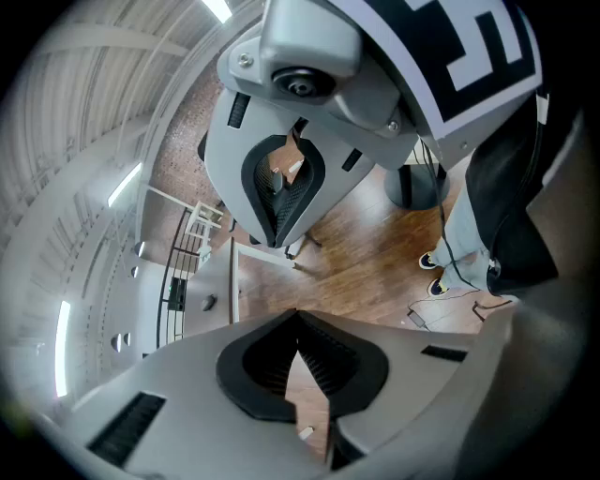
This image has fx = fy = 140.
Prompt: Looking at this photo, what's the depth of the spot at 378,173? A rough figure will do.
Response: It's about 119 cm away.

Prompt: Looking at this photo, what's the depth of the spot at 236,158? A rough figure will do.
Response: It's about 9 cm away.

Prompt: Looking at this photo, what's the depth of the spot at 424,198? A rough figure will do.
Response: It's about 84 cm away.

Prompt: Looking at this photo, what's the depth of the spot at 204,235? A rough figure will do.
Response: It's about 381 cm away.

